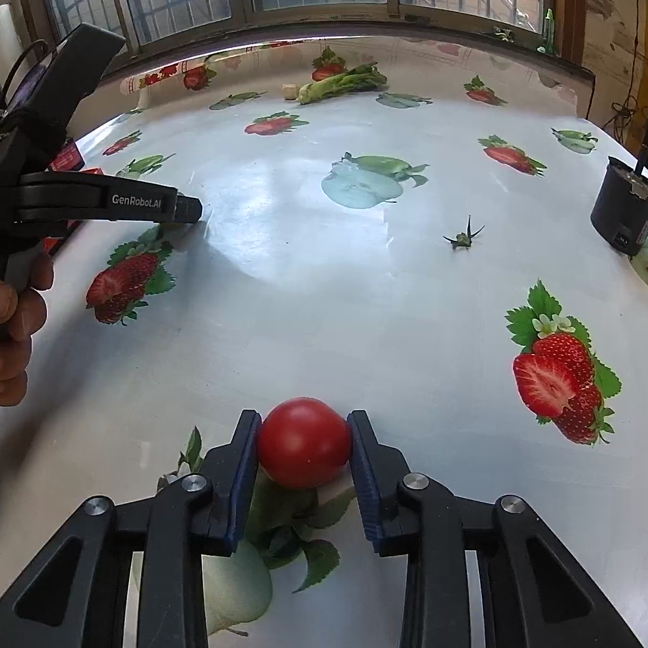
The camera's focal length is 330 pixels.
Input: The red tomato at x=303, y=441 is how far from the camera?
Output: 10.3 centimeters from the camera.
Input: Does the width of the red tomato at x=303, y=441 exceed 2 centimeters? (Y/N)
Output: Y
